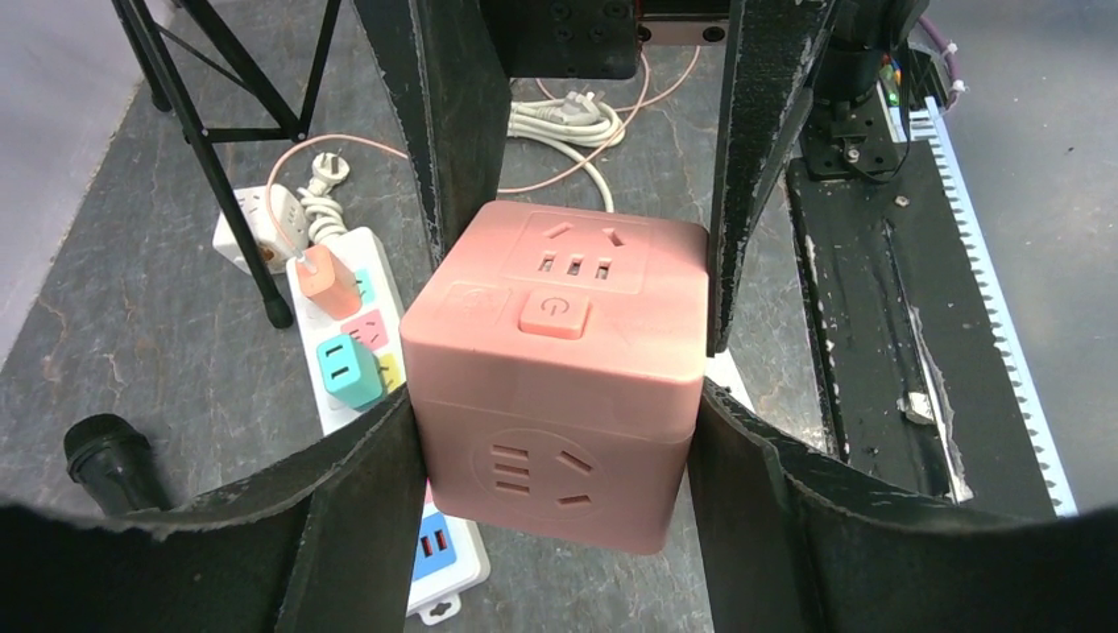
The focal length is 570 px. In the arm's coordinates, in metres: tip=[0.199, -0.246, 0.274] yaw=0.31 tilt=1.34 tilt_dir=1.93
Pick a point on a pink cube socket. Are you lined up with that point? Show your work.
Pink cube socket: at (560, 310)
Going straight down, the gripper lands at: (560, 389)
Gap right in the image ≈ 0.009 m
Gap up in the image ≈ 0.000 m
Image right, in the arm's axes = (cos(yaw), sin(yaw)) = (cos(0.31), sin(0.31)) = (0.952, 0.305)
Image up, in the arm's axes = (-sin(yaw), cos(yaw)) = (-0.305, 0.952)
Move = gap right * image right + gap up * image up = 0.009 * (0.952, 0.305) + 0.000 * (-0.305, 0.952) = (0.009, 0.003) m
New position = tip + move = (0.199, -0.246) + (0.009, 0.003) = (0.208, -0.243) m
Distance to move = sqrt(0.009^2 + 0.003^2) = 0.009 m
Lined up (within 0.02 m)? 0.009 < 0.02, so yes
